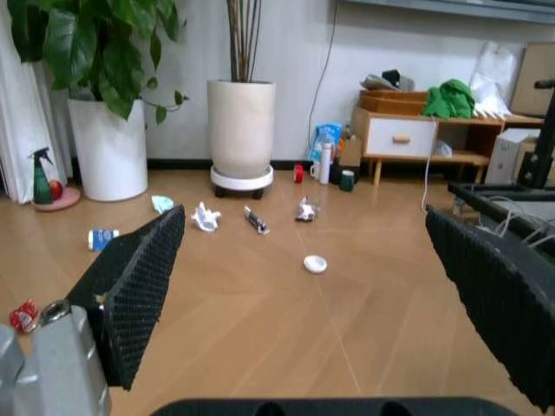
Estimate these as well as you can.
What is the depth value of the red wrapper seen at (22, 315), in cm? 80.5
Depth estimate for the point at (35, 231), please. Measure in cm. 126.4
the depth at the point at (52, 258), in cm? 111.3
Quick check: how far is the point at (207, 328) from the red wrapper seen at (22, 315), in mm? 529
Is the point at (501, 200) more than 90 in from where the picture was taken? no
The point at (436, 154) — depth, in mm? 1975
